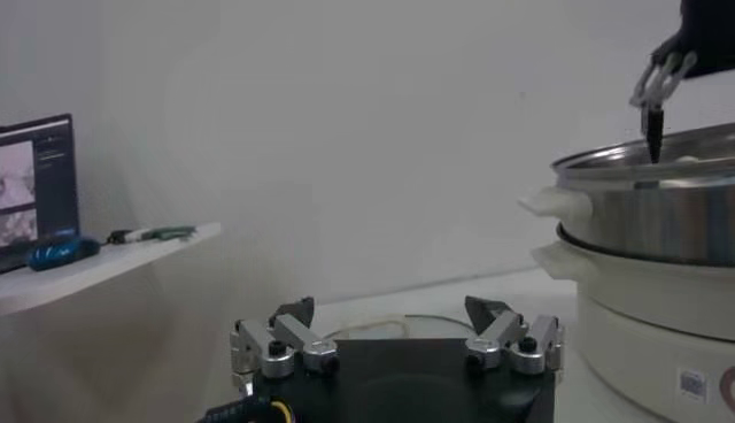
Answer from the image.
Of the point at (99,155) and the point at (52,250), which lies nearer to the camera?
The point at (52,250).

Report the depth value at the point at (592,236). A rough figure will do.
Approximately 324 mm.

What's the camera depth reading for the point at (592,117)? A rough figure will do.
Approximately 665 mm.

